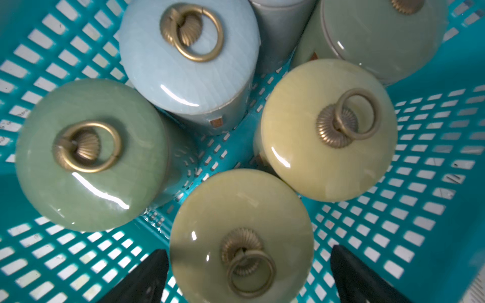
Q1. With depth held fixed, what translation aligns the gripper with the green canister located at <89, 155> in centimeters? Round it. Digits only. Positive means right and down.
A1. (-8, -5)

Q2. How far should the end effector advance along its axis to be level with the green canister located at <89, 155> in centimeters? Round it. Digits only.
A2. 1

